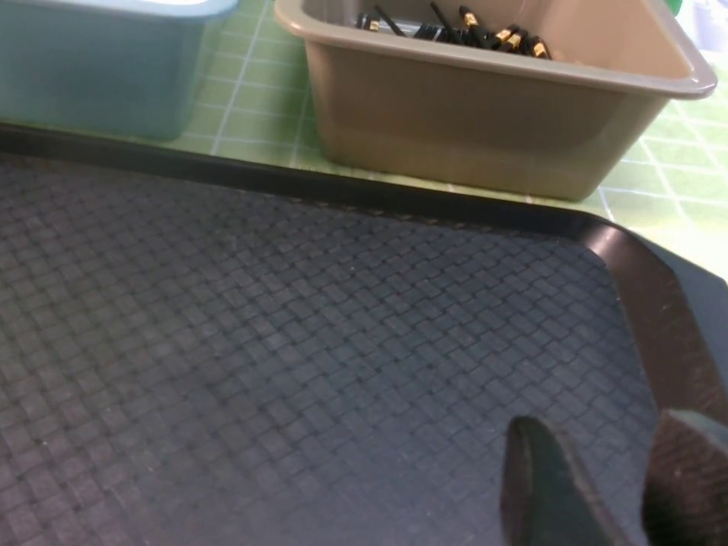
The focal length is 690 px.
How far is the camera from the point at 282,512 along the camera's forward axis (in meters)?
0.235

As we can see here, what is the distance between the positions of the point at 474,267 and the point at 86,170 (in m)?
0.212

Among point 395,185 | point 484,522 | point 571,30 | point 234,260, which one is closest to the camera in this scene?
point 484,522

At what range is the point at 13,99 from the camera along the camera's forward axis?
0.388m

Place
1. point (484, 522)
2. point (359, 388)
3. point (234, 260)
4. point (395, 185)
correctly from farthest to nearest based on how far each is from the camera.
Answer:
point (395, 185) > point (234, 260) > point (359, 388) > point (484, 522)

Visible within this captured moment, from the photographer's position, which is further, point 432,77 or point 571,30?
point 571,30

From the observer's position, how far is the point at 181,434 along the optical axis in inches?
9.97

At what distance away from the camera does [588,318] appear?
1.075 feet

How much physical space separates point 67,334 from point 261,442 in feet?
0.313

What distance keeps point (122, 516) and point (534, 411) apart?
161 mm

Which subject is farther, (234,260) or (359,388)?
(234,260)

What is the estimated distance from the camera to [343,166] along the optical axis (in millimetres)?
416

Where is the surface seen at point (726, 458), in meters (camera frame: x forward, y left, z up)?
(0.093, -0.049, -0.025)

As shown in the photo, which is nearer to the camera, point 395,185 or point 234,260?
point 234,260

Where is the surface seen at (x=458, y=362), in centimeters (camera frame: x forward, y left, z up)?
(29.7, -4.1, -3.9)

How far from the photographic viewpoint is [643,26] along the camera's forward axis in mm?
425

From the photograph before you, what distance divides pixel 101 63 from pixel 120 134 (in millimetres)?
55

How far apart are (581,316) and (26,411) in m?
0.242

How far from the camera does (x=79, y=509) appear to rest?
0.743 ft

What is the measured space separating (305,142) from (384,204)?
84mm

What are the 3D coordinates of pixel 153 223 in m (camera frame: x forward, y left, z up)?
(0.342, 0.105, 0.025)

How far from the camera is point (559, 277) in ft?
1.142

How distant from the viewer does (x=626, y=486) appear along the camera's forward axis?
260 millimetres
